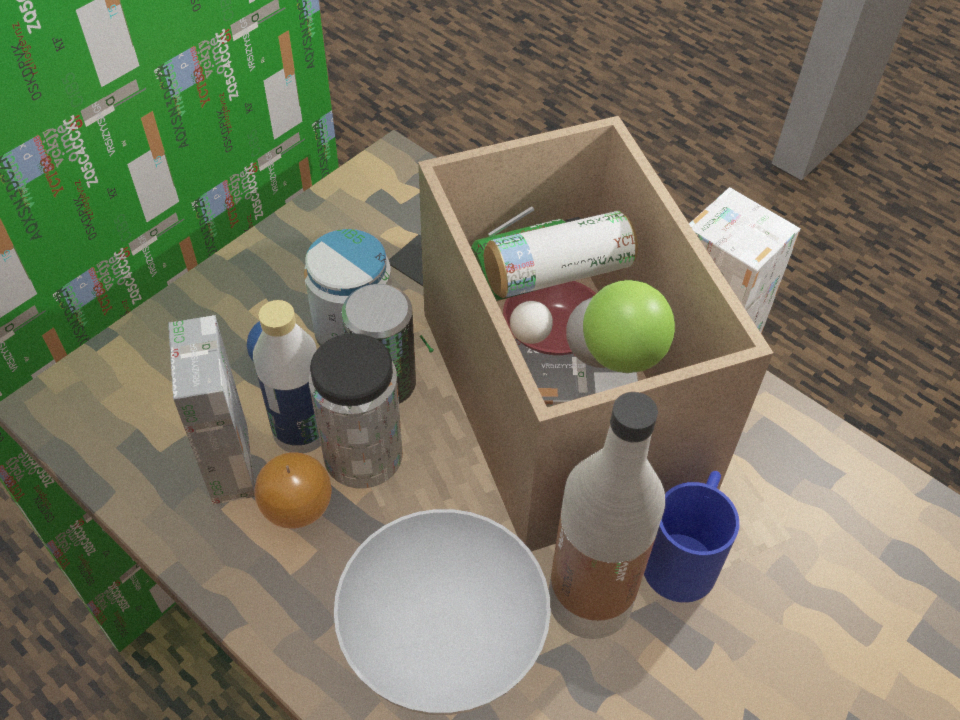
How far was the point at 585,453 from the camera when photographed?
2.828 ft

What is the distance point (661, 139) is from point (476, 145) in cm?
45.4

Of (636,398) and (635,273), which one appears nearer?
(636,398)

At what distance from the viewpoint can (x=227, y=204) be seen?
4.471ft

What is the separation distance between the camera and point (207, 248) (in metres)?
1.381

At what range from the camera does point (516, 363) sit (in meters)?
0.829

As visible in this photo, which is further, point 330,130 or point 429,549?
point 330,130

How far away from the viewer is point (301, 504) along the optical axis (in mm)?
941

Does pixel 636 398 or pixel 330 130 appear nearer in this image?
pixel 636 398

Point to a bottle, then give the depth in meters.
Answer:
[286, 377], 0.932 meters

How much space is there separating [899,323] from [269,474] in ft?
5.585

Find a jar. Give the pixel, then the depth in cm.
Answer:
(357,409), 90.3 cm

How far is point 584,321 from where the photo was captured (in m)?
0.890

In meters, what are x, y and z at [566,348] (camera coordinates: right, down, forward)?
(0.083, -0.011, 1.017)

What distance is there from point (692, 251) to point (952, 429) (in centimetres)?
142.0

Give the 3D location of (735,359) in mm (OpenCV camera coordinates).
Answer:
(202, 0, 835)

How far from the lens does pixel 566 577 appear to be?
860 mm

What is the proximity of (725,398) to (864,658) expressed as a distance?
10.52 inches

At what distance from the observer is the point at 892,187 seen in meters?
2.500
